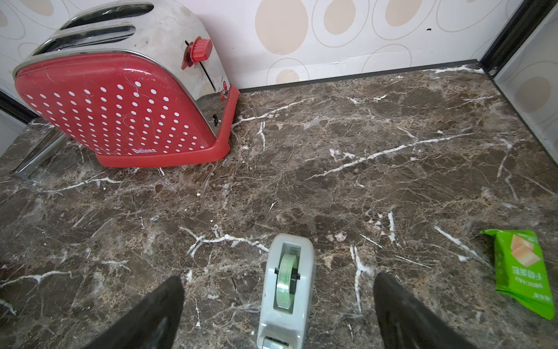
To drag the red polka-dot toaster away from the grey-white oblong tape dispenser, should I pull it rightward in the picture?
No
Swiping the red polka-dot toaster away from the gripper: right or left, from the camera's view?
Left
